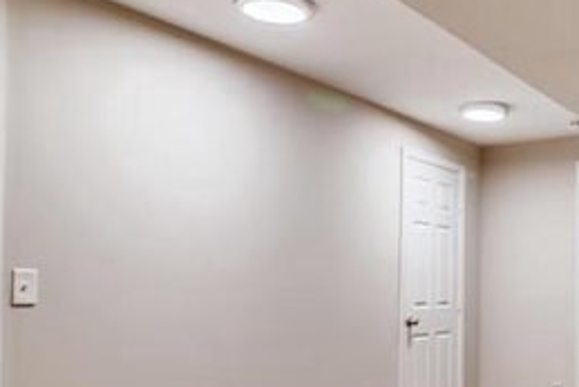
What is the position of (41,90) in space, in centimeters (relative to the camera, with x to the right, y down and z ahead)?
(-83, -33, 252)

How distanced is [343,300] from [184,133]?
51.7 inches

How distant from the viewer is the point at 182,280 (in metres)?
2.84

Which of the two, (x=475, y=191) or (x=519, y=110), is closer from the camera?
(x=519, y=110)

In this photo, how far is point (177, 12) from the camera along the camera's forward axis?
2.78 m

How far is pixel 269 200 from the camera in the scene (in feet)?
10.7

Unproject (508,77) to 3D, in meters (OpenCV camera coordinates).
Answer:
(1.15, -0.60, 3.26)

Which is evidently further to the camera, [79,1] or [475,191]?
[475,191]

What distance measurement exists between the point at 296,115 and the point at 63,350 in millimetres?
1644

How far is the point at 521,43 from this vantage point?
2.24 metres

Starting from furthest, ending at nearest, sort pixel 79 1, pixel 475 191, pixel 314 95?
pixel 475 191, pixel 314 95, pixel 79 1

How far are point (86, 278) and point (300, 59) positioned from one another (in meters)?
1.44

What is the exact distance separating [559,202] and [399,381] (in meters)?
1.89

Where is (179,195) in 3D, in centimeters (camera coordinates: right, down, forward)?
(-44, 3, 288)

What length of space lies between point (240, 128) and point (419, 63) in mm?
924

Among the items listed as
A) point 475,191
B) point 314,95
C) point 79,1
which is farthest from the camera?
point 475,191

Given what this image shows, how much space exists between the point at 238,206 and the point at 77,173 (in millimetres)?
765

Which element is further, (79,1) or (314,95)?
(314,95)

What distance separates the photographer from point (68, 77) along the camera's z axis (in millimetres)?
2594

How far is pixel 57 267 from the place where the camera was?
2482 millimetres

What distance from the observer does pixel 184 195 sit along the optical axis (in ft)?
9.51

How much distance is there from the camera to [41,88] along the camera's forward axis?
2.52 m

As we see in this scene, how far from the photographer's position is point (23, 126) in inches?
96.8
